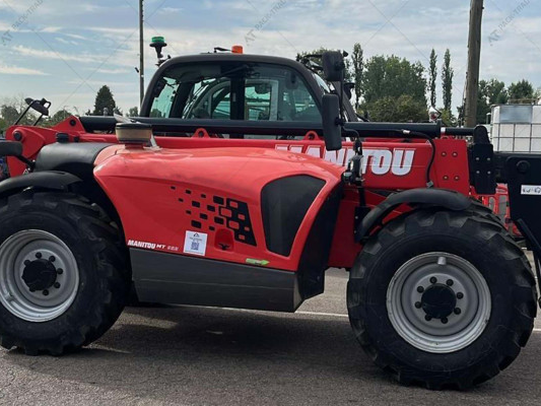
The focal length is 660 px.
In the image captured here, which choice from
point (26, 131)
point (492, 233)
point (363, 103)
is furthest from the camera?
point (363, 103)

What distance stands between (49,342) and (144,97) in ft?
8.77

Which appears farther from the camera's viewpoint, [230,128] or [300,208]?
[230,128]

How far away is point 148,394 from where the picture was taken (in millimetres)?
4074

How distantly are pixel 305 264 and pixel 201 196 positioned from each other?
33.6 inches

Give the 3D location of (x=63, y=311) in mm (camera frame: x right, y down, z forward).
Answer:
(-1495, 781, 4726)

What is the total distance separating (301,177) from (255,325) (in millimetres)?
1956

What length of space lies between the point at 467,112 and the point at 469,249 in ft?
29.7

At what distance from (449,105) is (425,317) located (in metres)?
77.1

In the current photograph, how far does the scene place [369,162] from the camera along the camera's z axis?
494 cm

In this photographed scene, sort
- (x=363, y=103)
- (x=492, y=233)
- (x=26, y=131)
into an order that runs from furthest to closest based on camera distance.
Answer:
1. (x=363, y=103)
2. (x=26, y=131)
3. (x=492, y=233)

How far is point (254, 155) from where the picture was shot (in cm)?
469

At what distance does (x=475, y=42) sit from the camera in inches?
498

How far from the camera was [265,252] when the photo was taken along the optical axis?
4426 mm

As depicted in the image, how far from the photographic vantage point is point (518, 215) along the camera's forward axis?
4.69 metres

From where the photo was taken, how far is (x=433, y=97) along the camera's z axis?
260 feet

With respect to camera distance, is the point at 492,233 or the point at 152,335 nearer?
the point at 492,233

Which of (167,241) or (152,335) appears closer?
(167,241)

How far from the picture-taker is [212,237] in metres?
4.50

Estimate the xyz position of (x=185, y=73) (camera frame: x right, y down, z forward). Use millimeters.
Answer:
(-820, -1245, 6300)

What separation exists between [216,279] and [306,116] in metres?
2.05

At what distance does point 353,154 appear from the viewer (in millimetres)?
4925

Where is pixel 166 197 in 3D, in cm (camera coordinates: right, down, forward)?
(-72, -4, 454)
